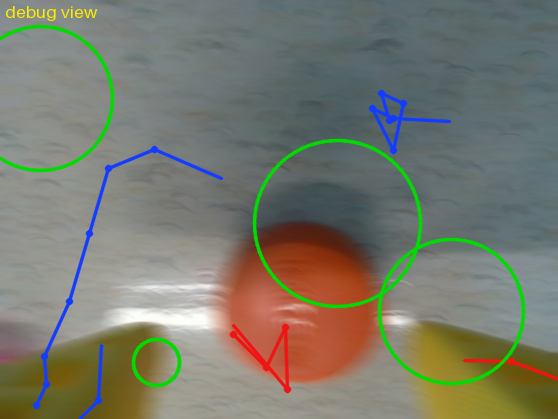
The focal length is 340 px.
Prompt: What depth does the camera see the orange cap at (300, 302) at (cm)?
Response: 10.3

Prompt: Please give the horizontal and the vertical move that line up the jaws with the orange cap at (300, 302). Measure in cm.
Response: 0.5 to the right, 0.2 up

